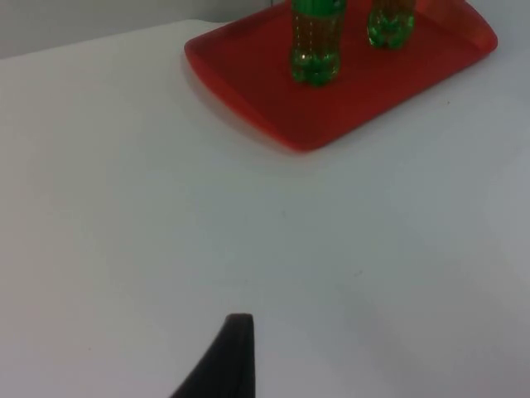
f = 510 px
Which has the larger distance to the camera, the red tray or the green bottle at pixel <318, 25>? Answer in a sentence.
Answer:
Between the red tray and the green bottle at pixel <318, 25>, the more distant from the lens is the red tray.
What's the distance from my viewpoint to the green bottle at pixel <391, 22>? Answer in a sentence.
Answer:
The depth at the green bottle at pixel <391, 22> is 26.0in.
